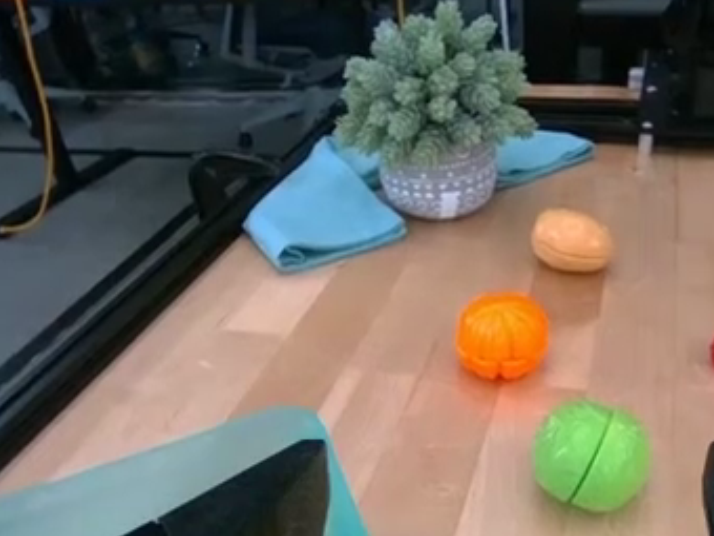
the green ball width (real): 0.049 metres
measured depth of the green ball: 0.285 metres
